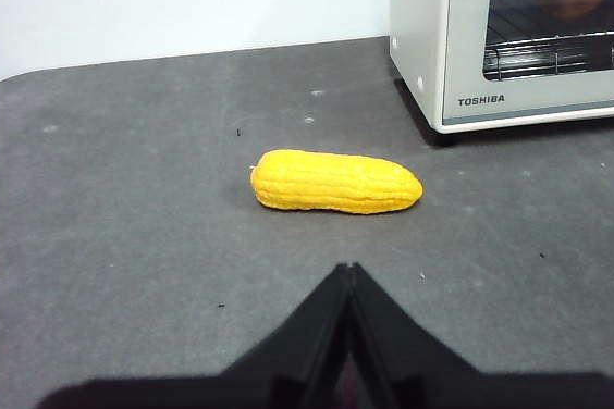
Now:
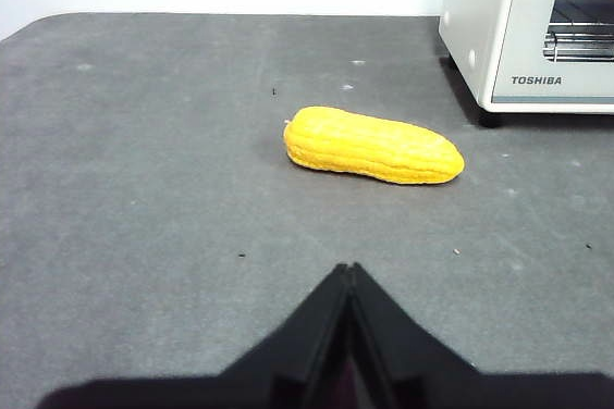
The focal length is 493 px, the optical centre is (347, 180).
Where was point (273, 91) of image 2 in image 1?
[238, 133]
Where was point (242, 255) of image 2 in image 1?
[221, 305]
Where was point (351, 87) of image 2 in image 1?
[312, 120]
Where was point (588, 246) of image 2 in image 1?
[541, 255]
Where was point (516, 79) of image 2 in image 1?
[462, 101]
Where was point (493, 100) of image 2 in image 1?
[444, 122]
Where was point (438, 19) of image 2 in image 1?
[388, 39]
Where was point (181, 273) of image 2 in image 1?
[165, 331]
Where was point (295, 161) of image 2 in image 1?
[264, 204]
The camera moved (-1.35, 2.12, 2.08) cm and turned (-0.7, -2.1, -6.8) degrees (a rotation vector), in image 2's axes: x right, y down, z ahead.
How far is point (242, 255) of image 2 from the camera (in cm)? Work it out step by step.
In image 1: (221, 305)
Lens distortion: small
With the camera's turn undone = (221, 305) rotated by (0.7, 2.1, 6.8) degrees = (227, 283)
Shift in y = 283 - 255 = 28 px
Pixels from centre = 283 - 180 = 103 px
Depth = (focal length × move down - pixels from centre × move ahead) / shift = (493 × 2.12 - 103 × 2.08) / 28 = (1045.16 - 214.24) / 28 = 830.92 / 28 = 29.7 cm
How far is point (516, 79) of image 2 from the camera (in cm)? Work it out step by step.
In image 1: (462, 101)
Lens distortion: small
With the camera's turn undone = (462, 101) rotated by (0.7, 2.1, 6.8) degrees = (490, 109)
Shift in y = 109 - 79 = 30 px
Pixels from centre = 109 - 180 = -71 px
Depth = (focal length × move down - pixels from centre × move ahead) / shift = (493 × 2.12 - (-71) × 2.08) / 30 = (1045.16 - (-147.68)) / 30 = 1192.84 / 30 = 39.8 cm
